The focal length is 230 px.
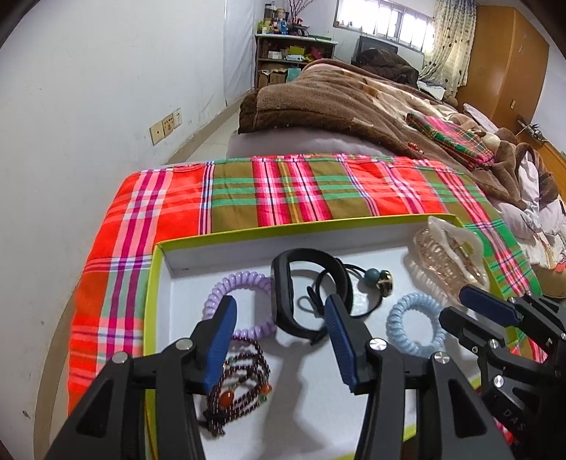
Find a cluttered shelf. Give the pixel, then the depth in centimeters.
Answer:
(290, 51), 168.1 centimeters

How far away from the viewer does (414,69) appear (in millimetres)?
1567

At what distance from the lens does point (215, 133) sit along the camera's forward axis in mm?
1377

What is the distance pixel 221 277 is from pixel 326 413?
12.0 cm

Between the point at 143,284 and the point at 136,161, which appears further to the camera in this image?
the point at 136,161

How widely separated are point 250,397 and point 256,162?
0.752 feet

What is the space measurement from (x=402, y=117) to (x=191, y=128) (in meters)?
1.05

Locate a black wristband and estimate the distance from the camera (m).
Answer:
(283, 294), 0.129 m

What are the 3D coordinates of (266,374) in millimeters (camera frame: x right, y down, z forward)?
(-10, 87, 116)

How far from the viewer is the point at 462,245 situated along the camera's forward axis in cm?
16.2

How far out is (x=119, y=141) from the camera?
0.64 metres

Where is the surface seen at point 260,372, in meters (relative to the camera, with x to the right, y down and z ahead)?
(-0.013, 0.085, 0.116)

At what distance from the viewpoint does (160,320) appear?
12.1cm

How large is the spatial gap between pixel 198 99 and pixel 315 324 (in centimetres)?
134.8

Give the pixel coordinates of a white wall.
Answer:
(80, 99)

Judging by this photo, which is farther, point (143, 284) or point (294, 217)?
point (294, 217)

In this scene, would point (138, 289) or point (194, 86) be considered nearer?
point (138, 289)

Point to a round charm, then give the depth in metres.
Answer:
[375, 276], 0.157 metres

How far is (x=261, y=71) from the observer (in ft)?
5.88

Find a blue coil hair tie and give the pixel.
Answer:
[415, 324]

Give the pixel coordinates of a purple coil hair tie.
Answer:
(242,279)

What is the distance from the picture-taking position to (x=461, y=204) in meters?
0.26

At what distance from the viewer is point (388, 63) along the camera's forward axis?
5.025ft
